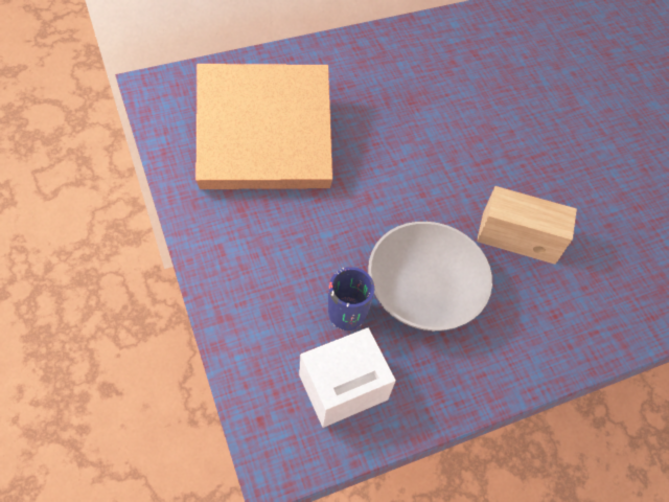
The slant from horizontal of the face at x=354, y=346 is 0°.
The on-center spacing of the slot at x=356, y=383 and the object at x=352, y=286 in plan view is 10.3 centimeters.
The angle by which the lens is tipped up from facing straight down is 32°.
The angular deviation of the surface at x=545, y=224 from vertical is 90°.
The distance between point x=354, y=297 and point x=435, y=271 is 10.4 centimeters.
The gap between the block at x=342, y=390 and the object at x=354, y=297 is 2.2 centimeters.
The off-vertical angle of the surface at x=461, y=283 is 57°.
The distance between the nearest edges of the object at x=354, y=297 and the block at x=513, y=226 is 16.7 centimeters.
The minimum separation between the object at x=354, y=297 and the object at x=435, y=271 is 0.4 centimeters.
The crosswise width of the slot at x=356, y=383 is 0.9 centimeters.
